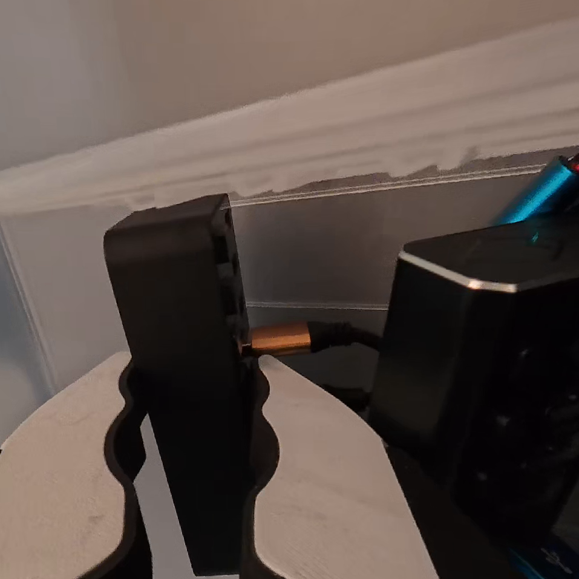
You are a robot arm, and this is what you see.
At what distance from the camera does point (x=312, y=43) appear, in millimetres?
Around 149 mm.
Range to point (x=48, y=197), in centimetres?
Around 20.8 cm.
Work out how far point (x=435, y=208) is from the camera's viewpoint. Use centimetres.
14.7 cm, roughly.
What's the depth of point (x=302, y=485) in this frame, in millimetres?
Roughly 81 mm from the viewpoint.
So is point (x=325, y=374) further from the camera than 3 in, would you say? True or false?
true
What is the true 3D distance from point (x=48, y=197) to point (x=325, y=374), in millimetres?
Roughly 140 mm.
